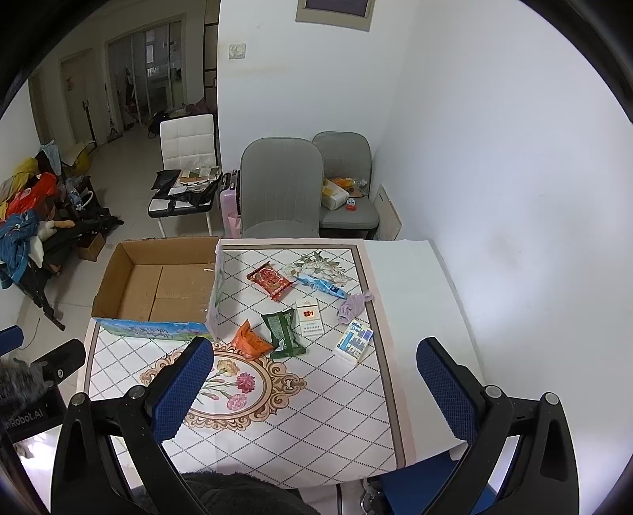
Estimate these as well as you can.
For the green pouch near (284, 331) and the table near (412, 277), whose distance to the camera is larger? The table.
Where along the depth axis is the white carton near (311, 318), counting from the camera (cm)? 62 cm.
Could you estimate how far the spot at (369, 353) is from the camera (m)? 0.58 m.
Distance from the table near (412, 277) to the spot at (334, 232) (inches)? 31 in.
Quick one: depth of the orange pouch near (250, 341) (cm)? 52 cm.
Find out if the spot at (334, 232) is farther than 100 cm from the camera Yes.
